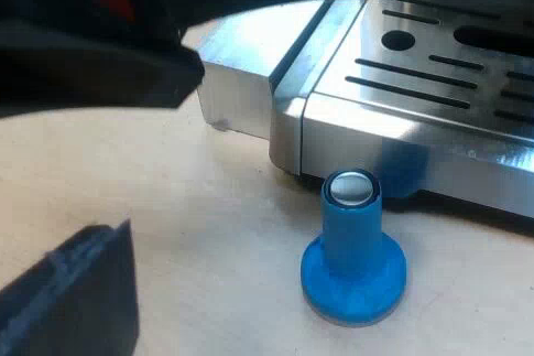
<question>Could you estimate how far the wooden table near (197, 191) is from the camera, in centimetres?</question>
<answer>37.4 centimetres</answer>
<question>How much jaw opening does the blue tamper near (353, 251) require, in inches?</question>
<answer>1.8 inches</answer>
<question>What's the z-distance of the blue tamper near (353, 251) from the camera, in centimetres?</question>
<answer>29.2 centimetres</answer>
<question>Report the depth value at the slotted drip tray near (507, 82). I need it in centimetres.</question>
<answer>34.6 centimetres</answer>
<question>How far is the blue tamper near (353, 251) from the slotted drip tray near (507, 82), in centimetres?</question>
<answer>12.2 centimetres</answer>
